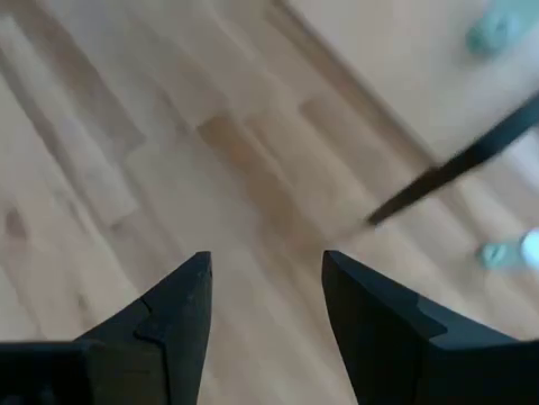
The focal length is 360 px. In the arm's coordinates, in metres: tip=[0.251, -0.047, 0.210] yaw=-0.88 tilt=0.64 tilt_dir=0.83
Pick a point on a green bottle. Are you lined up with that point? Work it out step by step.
Green bottle: at (526, 252)
Going straight down, the gripper lands at: (276, 290)
Offset right in the image: about 0.220 m
Offset up in the image: about 0.032 m
Image right, in the arm's axes = (cos(yaw), sin(yaw)) = (cos(-0.88), sin(-0.88)) = (0.637, -0.771)
Image up, in the arm's axes = (-sin(yaw), cos(yaw)) = (0.771, 0.637)
Move = offset right * image right + offset up * image up = 0.220 * (0.637, -0.771) + 0.032 * (0.771, 0.637) = (0.165, -0.149) m
New position = tip + move = (0.251, -0.047) + (0.165, -0.149) = (0.416, -0.196) m
Length of the move = sqrt(0.165^2 + (-0.149)^2) = 0.222 m
Lined up (within 0.02 m)? 0.222 >= 0.02, so no
